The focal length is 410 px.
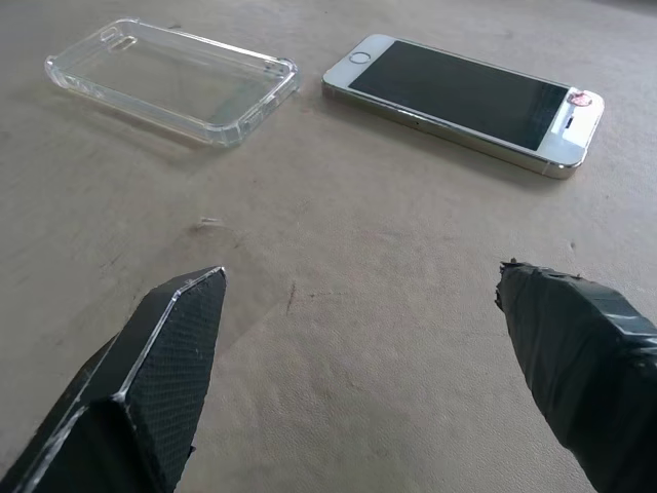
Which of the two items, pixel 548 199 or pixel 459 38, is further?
pixel 459 38

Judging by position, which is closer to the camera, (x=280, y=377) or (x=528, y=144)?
(x=280, y=377)

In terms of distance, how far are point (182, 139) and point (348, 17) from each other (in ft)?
0.499

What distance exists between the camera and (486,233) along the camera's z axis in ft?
0.510

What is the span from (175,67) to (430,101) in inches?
5.87

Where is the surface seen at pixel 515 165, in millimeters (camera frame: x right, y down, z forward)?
(86, -36, 179)

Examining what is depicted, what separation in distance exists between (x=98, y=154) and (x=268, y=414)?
0.151 meters

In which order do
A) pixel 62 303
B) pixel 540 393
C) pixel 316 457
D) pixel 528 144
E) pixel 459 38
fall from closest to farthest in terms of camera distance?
pixel 540 393
pixel 316 457
pixel 62 303
pixel 528 144
pixel 459 38

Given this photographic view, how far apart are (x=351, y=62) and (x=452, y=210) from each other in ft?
0.362

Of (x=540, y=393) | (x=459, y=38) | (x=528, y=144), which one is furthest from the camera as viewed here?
(x=459, y=38)

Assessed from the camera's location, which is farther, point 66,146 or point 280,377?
point 66,146

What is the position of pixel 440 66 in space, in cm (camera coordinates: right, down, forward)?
(6.4, -9.7, 21.7)

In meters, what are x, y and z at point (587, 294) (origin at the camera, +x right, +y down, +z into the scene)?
(0.047, 0.009, 0.071)

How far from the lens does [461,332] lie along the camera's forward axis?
0.130 meters

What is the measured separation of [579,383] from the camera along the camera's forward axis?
0.070 m

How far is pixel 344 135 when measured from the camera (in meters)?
0.196

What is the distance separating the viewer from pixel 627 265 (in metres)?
0.144

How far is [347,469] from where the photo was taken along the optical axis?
10.7 cm

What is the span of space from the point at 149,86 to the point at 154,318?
0.198 metres

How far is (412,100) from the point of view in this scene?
19.8 cm

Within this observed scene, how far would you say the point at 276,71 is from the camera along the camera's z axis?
0.227 m

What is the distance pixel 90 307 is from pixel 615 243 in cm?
19.2

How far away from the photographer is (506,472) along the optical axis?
10.5cm
